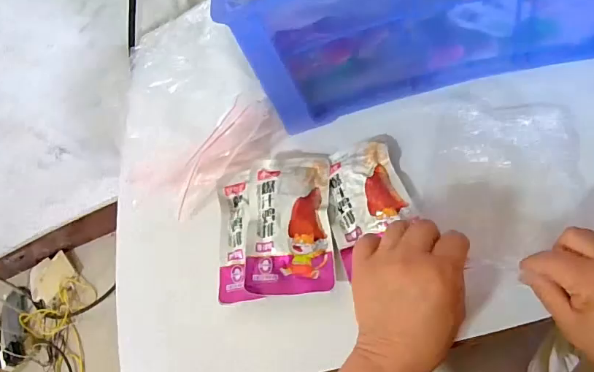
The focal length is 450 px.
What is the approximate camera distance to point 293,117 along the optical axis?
1.496 feet

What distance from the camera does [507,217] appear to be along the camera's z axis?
0.371m

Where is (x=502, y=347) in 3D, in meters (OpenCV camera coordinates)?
(0.393, 0.309, 0.765)

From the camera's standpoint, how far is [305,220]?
1.393 feet

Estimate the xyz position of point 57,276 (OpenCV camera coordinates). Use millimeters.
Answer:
(-715, 225, 1174)

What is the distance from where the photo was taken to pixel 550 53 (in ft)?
1.395

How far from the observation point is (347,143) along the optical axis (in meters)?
0.464

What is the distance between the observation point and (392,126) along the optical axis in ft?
1.485

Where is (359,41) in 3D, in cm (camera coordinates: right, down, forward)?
(5.3, -13.7, 40.6)

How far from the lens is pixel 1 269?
4.141ft

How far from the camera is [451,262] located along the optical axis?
10.87 inches

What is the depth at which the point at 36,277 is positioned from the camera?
121.3 centimetres
